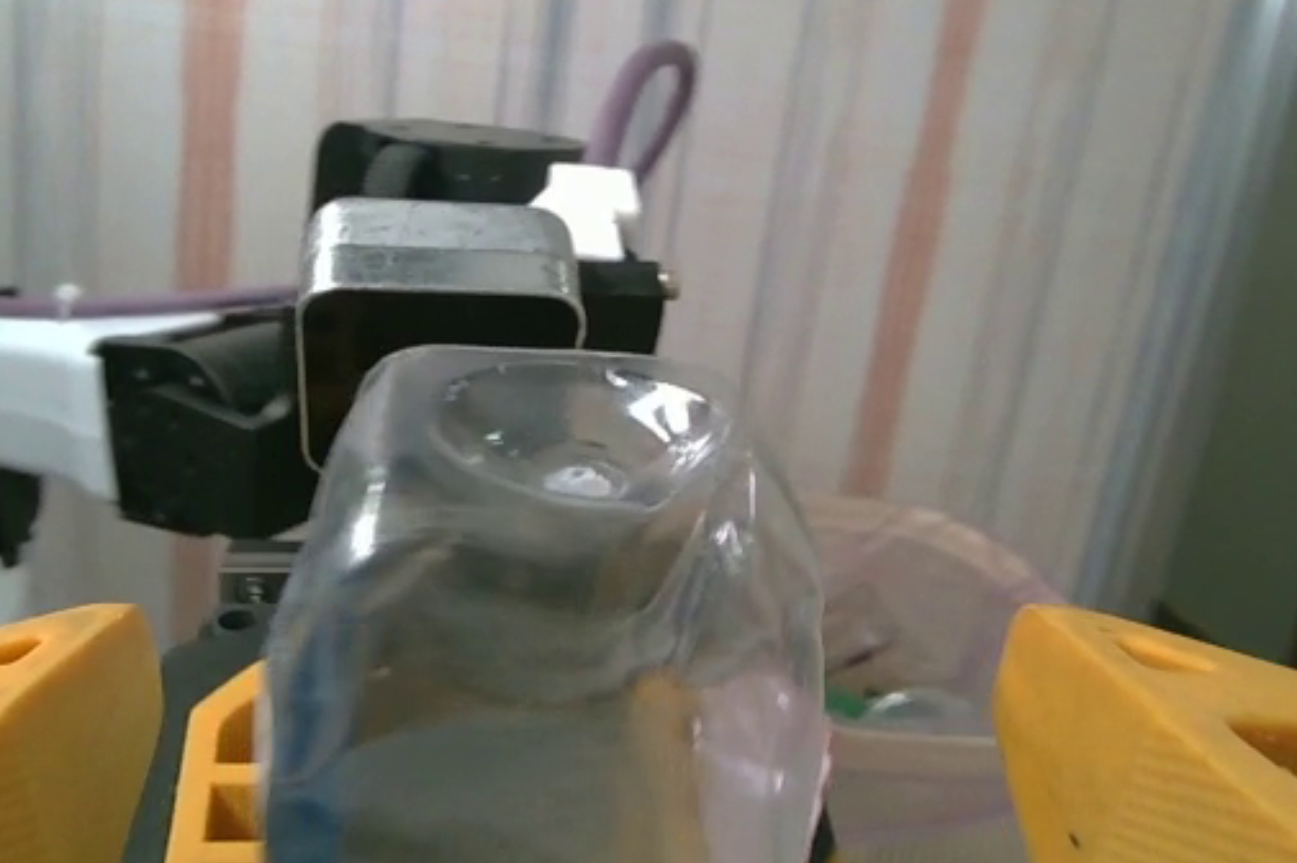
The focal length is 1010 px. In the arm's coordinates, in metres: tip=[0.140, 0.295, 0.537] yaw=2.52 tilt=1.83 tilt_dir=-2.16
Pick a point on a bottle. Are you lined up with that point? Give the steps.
Bottle: pixel (550, 681)
Spot straight below the gripper: (576, 654)
Gap right in the image ~ -0.002 m
Gap up in the image ~ -0.003 m
Image right, in the arm's axes = (cos(yaw), sin(yaw)) = (cos(2.52), sin(2.52)) = (-0.813, 0.582)
Image up, in the arm's axes = (-sin(yaw), cos(yaw)) = (-0.582, -0.813)
Move = gap right * image right + gap up * image up = -0.002 * (-0.813, 0.582) + (-0.003) * (-0.582, -0.813) = (0.003, 0.001) m
Target = tip + move = (0.140, 0.295) + (0.003, 0.001) = (0.143, 0.296) m
Distance to move = sqrt(0.003**2 + 0.001**2) = 0.003 m
Lined up (within 0.02 m)? 0.003 < 0.02, so yes
